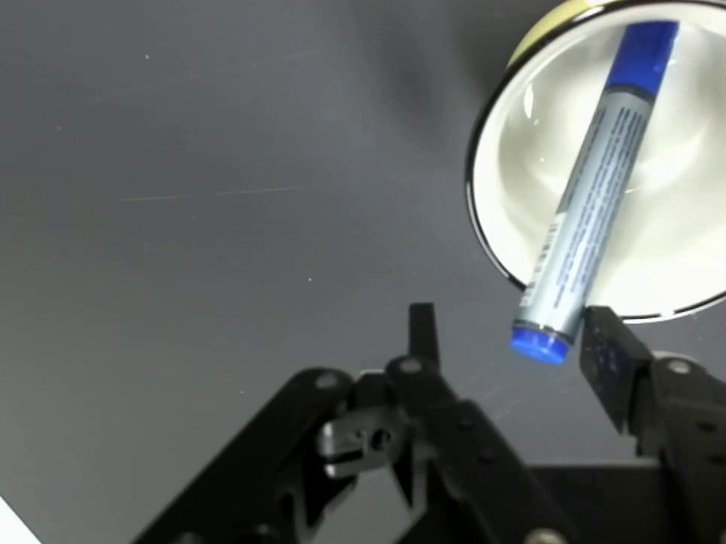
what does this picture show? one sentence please a black gripper near a silver and blue marker that's lying across a white, dark-rimmed container on a dark grey surface.
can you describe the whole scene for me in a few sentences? a black gripper reaches in from the bottom of the view over a dark grey surface with a few light scratches. at the upper right is a round, bowl-like container with a white inside, a dark rim and a bit of yellow on the outside. a silver marker with blue ends lies across it, with one end sticking out past the rim toward the gripper.
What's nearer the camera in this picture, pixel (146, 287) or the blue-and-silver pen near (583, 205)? The blue-and-silver pen near (583, 205) is the nearer one.
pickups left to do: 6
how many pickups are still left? 6 pickups
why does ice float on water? ice is less dense than liquid water, so it floats.
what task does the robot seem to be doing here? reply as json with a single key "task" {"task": "putting a marker into a bowl or taking it out"}
